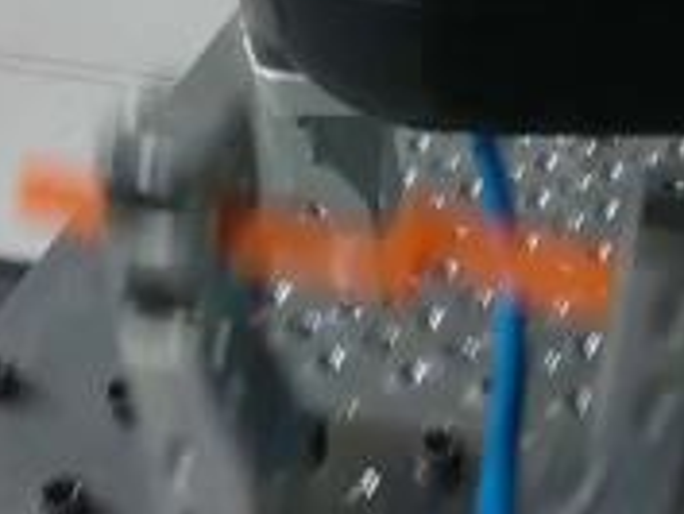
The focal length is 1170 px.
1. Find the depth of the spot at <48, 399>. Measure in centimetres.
28.0 cm
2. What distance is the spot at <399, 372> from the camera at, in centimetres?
28.5 cm
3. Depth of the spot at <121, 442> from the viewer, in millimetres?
270 mm
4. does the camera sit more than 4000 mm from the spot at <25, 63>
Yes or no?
No
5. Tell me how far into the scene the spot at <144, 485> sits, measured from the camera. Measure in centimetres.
26.0 cm
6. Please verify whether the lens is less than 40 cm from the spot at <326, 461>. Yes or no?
Yes
